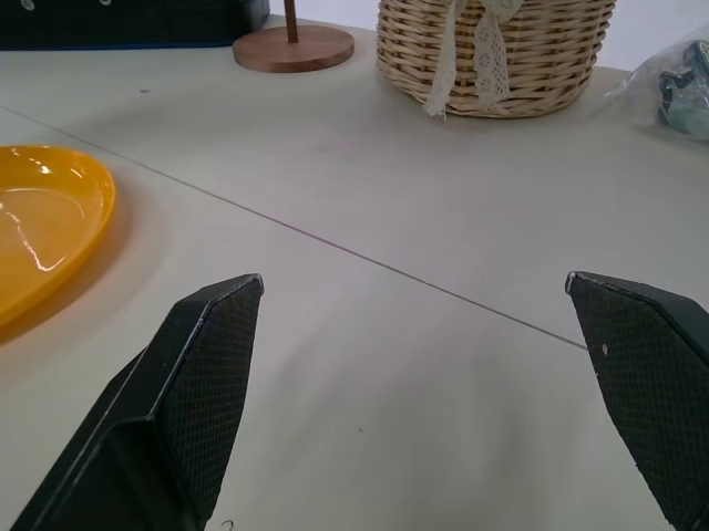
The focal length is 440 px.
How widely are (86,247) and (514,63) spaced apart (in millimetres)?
298

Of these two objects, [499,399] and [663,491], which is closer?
[663,491]

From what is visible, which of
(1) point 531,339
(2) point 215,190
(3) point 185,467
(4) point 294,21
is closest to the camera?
(3) point 185,467

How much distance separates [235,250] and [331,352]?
0.289 ft

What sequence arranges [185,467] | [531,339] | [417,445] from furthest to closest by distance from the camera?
[531,339] > [417,445] > [185,467]

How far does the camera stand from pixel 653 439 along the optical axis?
0.241 ft

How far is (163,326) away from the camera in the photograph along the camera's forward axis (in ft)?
0.237

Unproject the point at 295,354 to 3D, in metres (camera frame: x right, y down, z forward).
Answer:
(-0.022, 0.037, 0.179)

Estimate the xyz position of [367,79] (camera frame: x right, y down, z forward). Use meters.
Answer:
(0.018, -0.181, 0.420)

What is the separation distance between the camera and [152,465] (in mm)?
59

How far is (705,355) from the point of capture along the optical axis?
0.063 m

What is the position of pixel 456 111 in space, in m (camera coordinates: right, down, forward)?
(0.086, -0.122, 0.343)

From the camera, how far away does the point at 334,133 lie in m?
0.336

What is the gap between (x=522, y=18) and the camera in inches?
11.38

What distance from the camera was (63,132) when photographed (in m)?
0.353

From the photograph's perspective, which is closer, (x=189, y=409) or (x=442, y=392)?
(x=189, y=409)

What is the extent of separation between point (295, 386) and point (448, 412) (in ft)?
0.189

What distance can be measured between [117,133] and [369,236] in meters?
0.241

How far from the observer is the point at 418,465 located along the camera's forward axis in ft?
0.464

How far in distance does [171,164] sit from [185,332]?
0.881 feet

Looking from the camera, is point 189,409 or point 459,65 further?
point 459,65

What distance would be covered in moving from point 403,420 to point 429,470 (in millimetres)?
20

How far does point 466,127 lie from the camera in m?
0.336
